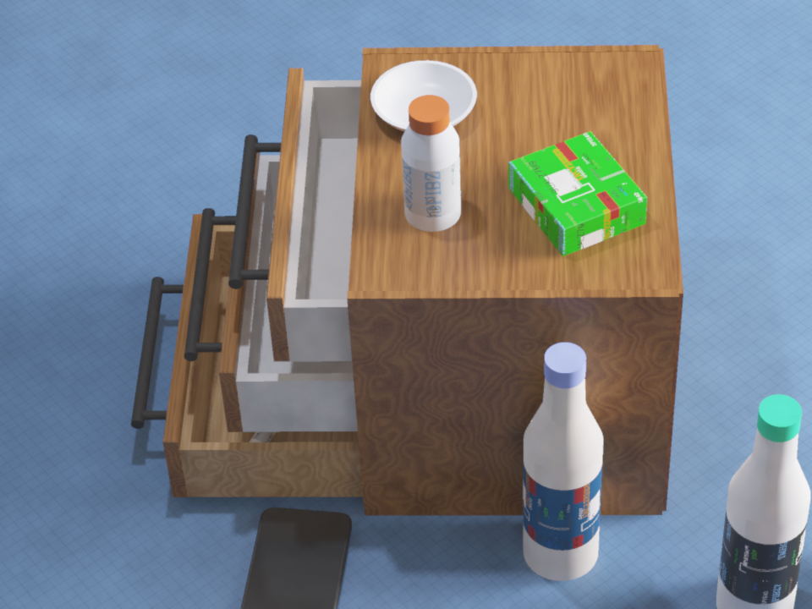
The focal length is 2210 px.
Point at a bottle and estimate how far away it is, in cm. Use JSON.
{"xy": [562, 472], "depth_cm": 165.1}
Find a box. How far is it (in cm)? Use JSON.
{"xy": [577, 193], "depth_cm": 164.2}
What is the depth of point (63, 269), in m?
2.009
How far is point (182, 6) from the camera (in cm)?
226.3
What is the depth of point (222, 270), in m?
1.974
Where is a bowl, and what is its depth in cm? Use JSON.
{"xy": [422, 82], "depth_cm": 176.8}
